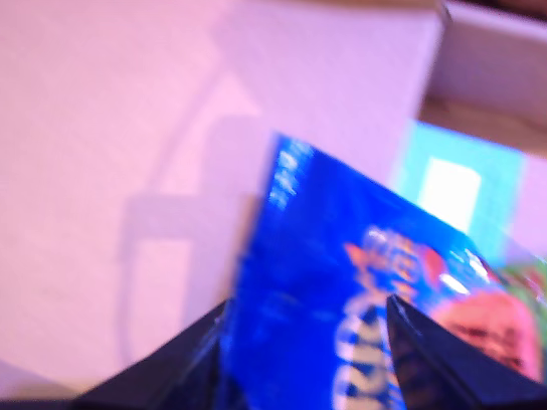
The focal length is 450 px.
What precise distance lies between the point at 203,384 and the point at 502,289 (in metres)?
0.119

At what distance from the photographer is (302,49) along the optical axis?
17.7 centimetres

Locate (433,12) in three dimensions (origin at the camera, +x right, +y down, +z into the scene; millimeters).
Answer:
(60, -72, 169)

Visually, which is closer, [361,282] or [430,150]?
[361,282]

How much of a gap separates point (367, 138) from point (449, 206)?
7.3 centimetres

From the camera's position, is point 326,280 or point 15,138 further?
point 15,138

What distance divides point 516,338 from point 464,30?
0.382ft

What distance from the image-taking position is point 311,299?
0.420 ft

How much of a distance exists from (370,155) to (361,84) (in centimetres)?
2.7

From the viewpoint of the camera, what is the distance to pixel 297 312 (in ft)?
0.411

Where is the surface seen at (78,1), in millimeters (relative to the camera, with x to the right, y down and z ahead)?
(-80, -84, 195)

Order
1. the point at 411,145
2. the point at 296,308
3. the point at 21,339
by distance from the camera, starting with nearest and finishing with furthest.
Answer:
the point at 296,308
the point at 21,339
the point at 411,145

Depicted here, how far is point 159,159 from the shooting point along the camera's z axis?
0.183m

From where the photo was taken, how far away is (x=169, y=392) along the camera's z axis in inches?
3.34

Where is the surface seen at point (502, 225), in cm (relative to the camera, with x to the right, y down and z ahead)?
(10.8, 1.0, 21.1)

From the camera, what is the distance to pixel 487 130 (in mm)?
222

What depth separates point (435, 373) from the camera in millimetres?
93

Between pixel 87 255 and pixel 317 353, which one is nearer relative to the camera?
pixel 317 353

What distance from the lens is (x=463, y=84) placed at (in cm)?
20.6

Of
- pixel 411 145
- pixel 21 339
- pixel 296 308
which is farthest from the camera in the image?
pixel 411 145

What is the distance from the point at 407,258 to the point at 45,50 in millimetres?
168

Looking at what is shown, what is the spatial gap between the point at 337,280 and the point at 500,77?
12.4 centimetres

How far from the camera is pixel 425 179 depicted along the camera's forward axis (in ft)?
0.714
